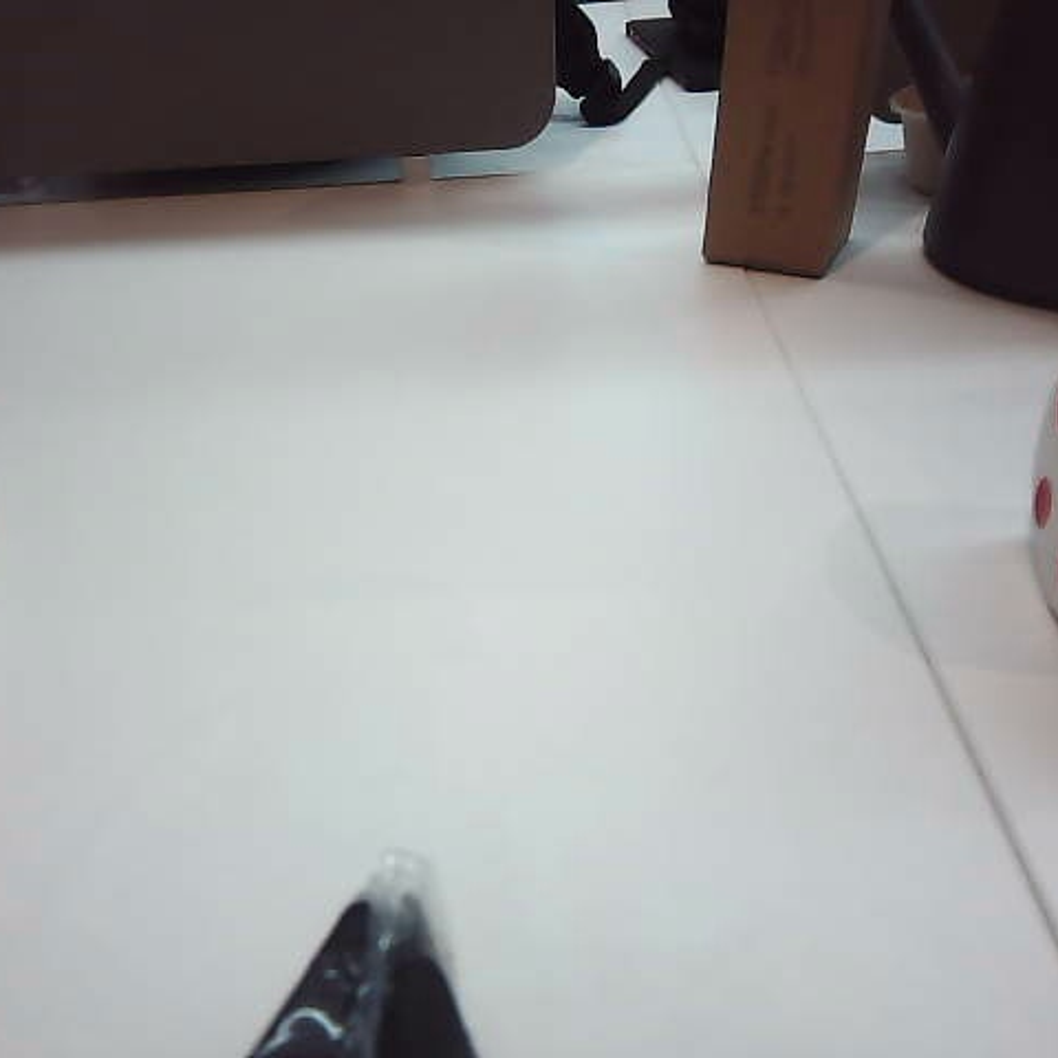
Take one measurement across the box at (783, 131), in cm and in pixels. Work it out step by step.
True size ≈ 7.5 cm
Edges: (718, 124), (865, 140)
Size in the image = √((865 − 718)² + (140 − 124)²) = 148 px
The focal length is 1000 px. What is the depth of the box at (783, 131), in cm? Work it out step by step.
Distance from the camera = focal length × true size / size in the image = 1000 × 7.5 / 148 = 50.7 cm
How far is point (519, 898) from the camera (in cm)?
24.5
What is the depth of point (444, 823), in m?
0.265
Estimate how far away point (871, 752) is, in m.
0.277
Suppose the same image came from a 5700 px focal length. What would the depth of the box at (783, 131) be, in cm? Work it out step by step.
Distance from the camera = focal length × true size / size in the image = 5700 × 7.5 / 148 = 288.9 cm
